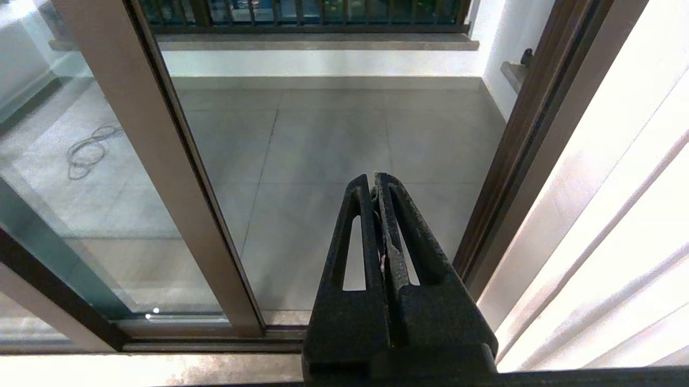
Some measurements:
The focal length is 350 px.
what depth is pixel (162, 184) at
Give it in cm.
59.8 centimetres
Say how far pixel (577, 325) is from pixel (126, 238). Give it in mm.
911 millimetres
